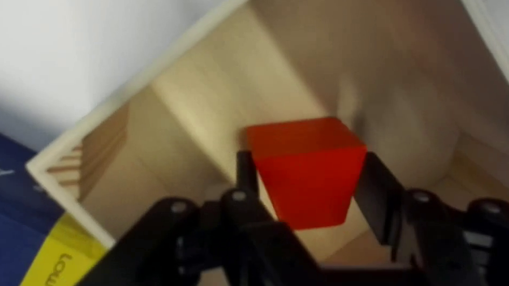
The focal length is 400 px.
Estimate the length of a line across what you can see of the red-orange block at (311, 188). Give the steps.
Actual size ≈ 4.6 cm
Opposite edges: (304, 120), (316, 227)
Apparent size = √((316 − 304)² + (227 − 120)²) = 108 px
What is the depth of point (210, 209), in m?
0.13
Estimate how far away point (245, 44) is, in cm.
16.8
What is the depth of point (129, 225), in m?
0.13
